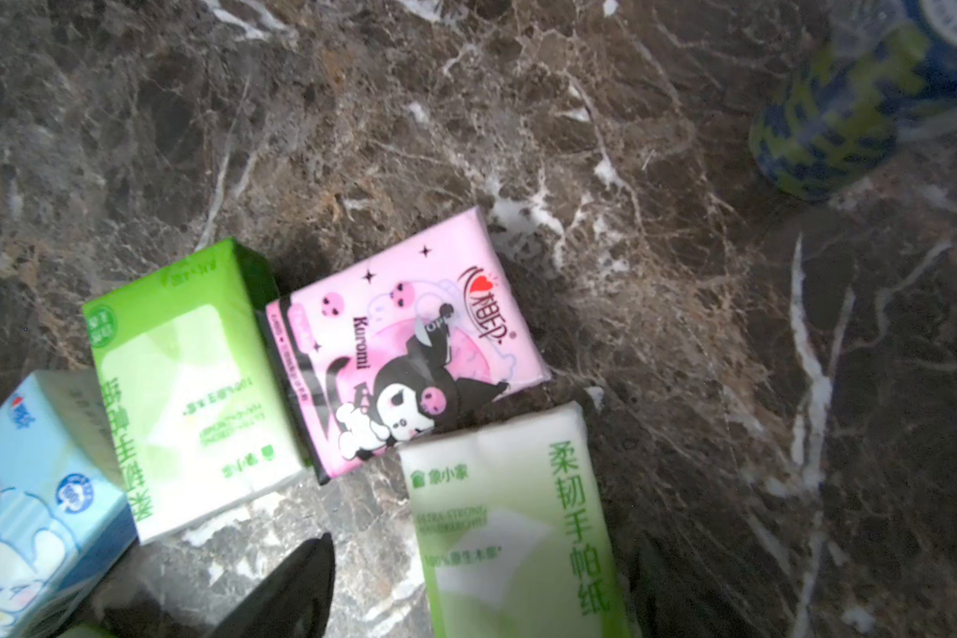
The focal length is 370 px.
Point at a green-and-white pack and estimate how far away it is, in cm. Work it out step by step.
Pixel: (514, 546)
Opposite edges: (422, 576), (608, 531)
Size in pixels = sqrt((608 - 422)^2 + (576 - 531)^2) = 191 px
Actual size ≈ 5.0 cm
Distance from the camera = focal length * actual size / size in pixels = 370 * 5.0 / 191 = 9.7 cm
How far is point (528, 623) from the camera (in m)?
0.095
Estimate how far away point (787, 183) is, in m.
0.125
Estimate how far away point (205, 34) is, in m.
0.153
